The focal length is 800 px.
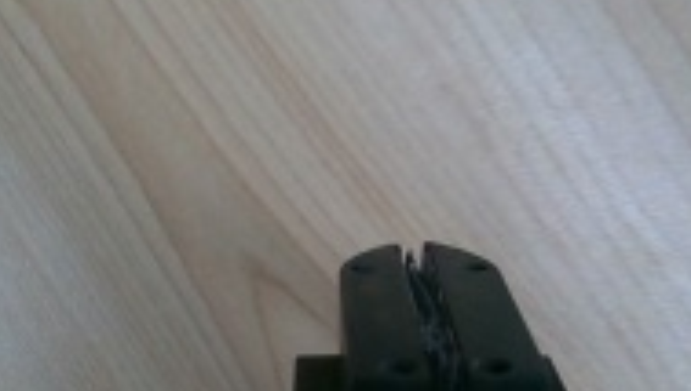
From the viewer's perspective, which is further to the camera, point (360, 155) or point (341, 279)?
point (360, 155)

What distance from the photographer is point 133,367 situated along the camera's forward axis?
17.3cm

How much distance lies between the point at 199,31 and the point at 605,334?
0.11 metres

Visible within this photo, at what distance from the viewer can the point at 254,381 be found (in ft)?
0.56

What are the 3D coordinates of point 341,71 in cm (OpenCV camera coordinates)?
(-0.1, -2.6, 17.5)

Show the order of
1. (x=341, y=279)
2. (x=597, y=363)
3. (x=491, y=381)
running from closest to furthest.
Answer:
(x=491, y=381), (x=341, y=279), (x=597, y=363)

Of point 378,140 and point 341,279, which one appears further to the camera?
point 378,140

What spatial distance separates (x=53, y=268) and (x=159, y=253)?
0.080ft

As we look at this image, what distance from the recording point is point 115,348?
0.17 metres

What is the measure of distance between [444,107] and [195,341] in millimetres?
74

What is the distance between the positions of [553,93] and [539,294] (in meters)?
0.04

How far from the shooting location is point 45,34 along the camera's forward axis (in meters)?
0.18

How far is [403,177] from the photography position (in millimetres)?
172

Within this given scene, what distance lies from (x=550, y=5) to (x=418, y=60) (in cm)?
3.0

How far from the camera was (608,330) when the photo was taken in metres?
0.17

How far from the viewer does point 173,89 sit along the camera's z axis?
177mm

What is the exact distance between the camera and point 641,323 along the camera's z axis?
0.17 metres

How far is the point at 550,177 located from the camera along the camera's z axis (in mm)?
170

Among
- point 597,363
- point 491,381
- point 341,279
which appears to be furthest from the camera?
point 597,363

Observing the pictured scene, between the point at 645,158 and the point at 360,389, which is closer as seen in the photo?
the point at 360,389

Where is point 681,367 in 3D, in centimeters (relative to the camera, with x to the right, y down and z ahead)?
(7.1, 3.6, 16.5)

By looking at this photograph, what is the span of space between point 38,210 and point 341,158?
2.70 inches

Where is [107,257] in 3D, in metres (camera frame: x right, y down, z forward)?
(-0.052, 0.014, 0.175)
